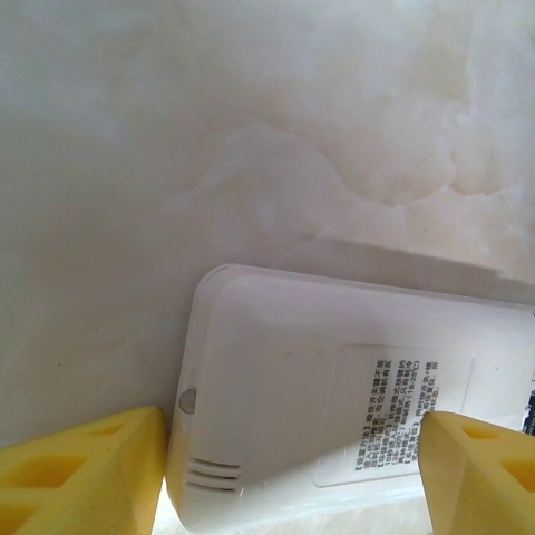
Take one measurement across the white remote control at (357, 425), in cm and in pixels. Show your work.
Actual size: about 5.0 cm
Endpoints: (346, 504), (377, 286)
Apparent size = sqrt((377 - 346)^2 + (504 - 286)^2) = 220 px
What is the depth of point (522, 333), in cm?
11.7
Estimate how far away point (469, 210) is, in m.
0.124
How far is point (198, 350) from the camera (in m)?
0.083
